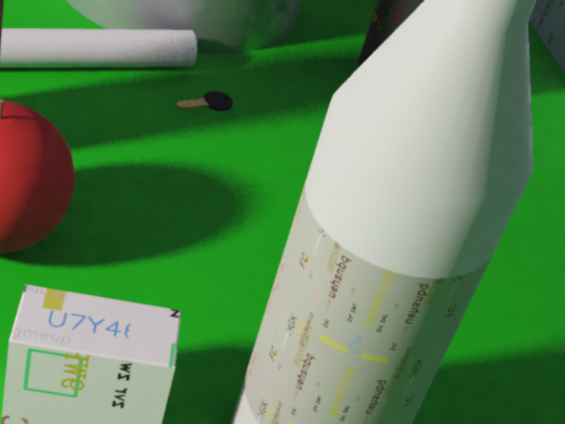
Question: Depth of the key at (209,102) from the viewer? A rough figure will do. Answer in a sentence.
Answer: From the viewpoint of this photo, the key at (209,102) is 69 cm away.

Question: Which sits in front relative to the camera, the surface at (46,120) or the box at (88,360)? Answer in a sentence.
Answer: Looking at the surface at (46,120) and the box at (88,360), what sits nearer the lens is the box at (88,360).

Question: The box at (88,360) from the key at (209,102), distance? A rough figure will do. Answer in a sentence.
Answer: The estimated distance from the key at (209,102) to the box at (88,360) is 30 cm.

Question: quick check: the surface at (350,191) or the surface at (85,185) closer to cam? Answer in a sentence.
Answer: The surface at (350,191) and the surface at (85,185) differ in depth, and the closer of them is the surface at (350,191).

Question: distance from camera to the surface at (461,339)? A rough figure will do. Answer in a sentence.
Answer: The range from the camera to the surface at (461,339) is 57 cm.

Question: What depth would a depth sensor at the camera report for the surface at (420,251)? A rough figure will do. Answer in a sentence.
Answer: By my estimate, the surface at (420,251) is 36 cm from the camera.

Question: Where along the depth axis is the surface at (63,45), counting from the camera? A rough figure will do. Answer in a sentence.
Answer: From the lens, the surface at (63,45) is about 67 cm away.

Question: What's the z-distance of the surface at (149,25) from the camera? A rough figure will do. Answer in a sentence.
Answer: The camera is separated from the surface at (149,25) by 72 cm.

